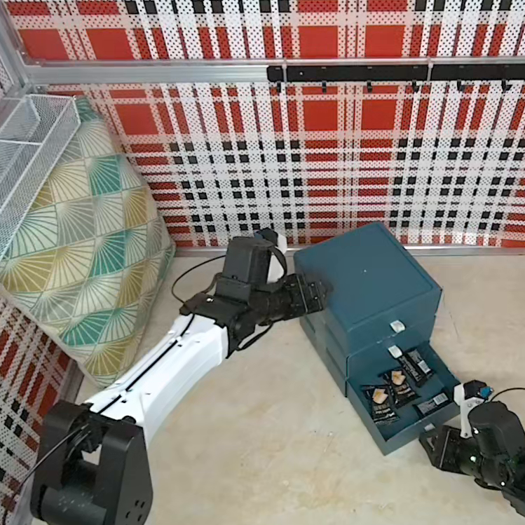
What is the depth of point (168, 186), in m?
1.16
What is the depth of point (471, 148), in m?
1.09
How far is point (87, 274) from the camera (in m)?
0.88
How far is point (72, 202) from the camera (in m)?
0.86
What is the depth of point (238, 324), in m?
0.64
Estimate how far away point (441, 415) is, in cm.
90.2
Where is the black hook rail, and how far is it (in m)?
(506, 73), 0.903 m
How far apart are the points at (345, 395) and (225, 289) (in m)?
0.38
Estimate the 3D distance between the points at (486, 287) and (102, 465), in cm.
97.2
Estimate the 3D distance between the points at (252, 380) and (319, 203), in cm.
45.1
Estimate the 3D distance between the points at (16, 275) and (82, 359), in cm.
22.1
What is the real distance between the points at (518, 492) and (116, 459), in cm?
49.4
